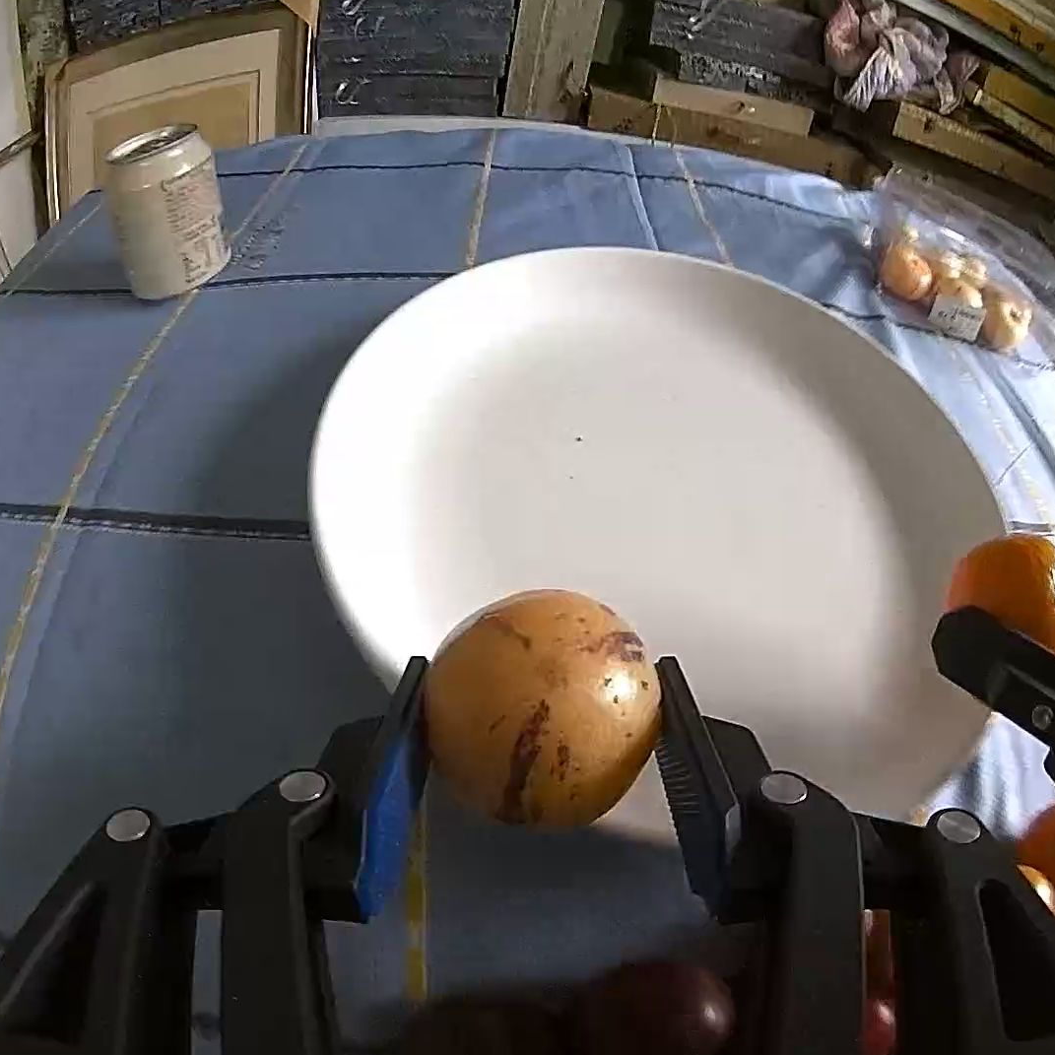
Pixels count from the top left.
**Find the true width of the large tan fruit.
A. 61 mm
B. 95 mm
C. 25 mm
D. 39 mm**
D.

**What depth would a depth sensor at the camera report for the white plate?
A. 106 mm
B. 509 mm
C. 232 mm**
C.

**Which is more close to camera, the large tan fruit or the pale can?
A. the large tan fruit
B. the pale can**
A.

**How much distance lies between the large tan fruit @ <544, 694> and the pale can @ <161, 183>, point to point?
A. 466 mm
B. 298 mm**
B.

